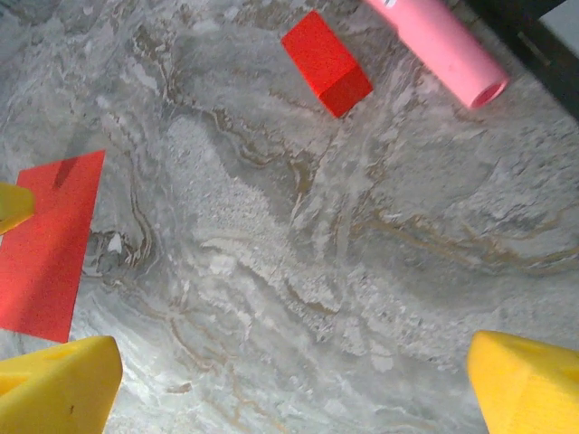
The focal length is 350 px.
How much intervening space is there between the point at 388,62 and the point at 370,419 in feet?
0.681

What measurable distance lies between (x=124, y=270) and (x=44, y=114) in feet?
1.015

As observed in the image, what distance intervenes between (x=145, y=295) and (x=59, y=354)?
222mm

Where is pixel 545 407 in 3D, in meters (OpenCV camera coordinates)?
(0.049, 0.037, 0.068)

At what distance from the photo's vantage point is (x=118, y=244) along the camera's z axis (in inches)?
12.72

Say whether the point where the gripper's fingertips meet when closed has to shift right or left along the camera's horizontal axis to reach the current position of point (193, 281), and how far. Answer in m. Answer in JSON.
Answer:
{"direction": "left", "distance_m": 0.074}

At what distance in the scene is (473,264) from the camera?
6.80 inches

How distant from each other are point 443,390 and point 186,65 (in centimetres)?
32.7

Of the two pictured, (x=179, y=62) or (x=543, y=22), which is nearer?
(x=543, y=22)

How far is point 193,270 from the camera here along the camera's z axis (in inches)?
10.55

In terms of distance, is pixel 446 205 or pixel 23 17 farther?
pixel 23 17

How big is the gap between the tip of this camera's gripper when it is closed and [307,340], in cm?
12.1

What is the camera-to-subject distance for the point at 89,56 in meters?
0.443

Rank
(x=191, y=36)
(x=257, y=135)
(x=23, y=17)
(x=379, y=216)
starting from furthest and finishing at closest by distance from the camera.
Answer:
1. (x=23, y=17)
2. (x=191, y=36)
3. (x=257, y=135)
4. (x=379, y=216)

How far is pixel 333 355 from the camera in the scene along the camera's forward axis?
198 millimetres

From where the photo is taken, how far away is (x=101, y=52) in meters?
0.427

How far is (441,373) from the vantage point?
6.65 inches

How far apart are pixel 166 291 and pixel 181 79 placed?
0.196 metres

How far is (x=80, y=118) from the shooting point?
0.416m

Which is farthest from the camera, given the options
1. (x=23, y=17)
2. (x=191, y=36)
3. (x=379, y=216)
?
(x=23, y=17)

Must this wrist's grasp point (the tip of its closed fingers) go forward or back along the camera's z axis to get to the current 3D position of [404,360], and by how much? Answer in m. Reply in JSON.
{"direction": "forward", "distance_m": 0.085}

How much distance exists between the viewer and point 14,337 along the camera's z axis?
14.98 inches

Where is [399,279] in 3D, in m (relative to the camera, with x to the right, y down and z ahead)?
(0.058, 0.034, 0.189)

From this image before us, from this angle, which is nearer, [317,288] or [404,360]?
[404,360]

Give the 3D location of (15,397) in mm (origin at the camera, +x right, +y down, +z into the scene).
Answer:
(-49, 32, 63)

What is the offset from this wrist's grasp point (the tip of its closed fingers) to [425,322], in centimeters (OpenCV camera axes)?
(6.7, 1.8, 8.5)

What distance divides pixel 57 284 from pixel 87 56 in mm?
288
